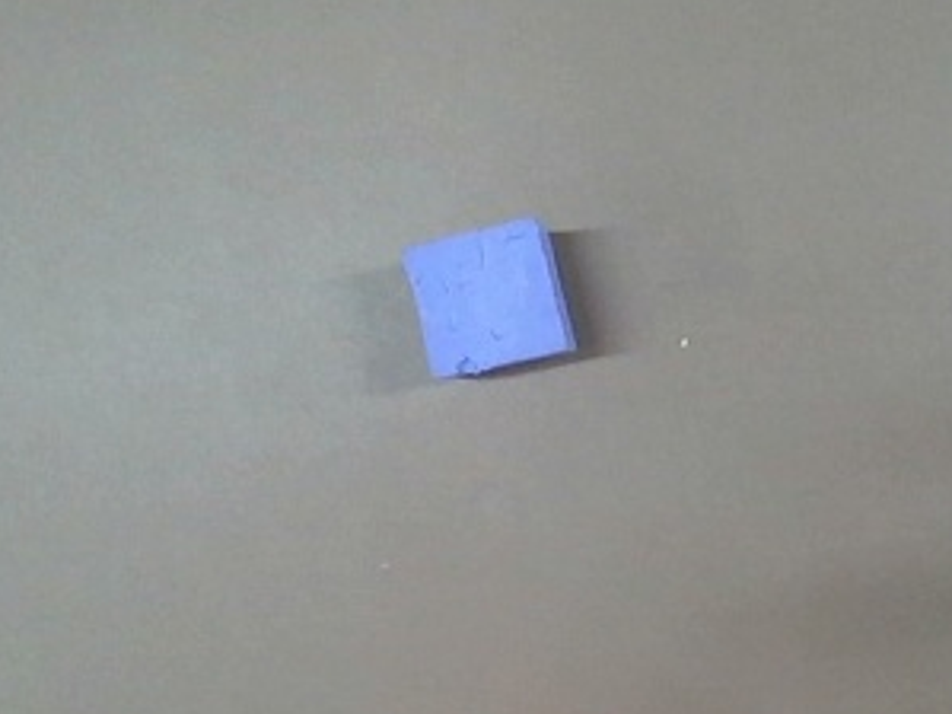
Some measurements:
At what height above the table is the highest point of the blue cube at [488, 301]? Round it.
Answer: around 0.05 m
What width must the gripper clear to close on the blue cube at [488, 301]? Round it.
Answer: around 0.06 m
